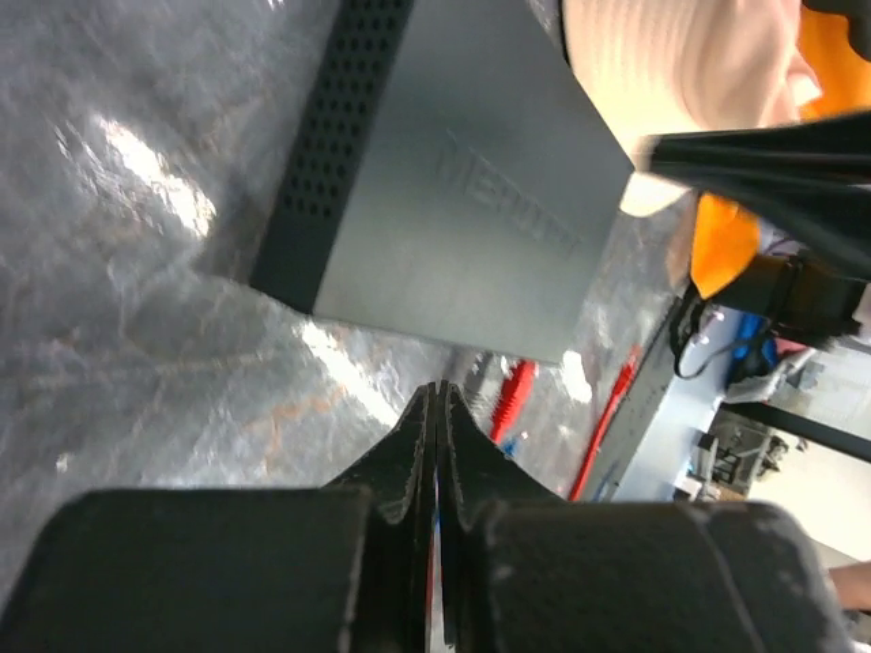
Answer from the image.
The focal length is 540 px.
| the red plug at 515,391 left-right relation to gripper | right |
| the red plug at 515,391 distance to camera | 10.4 inches |
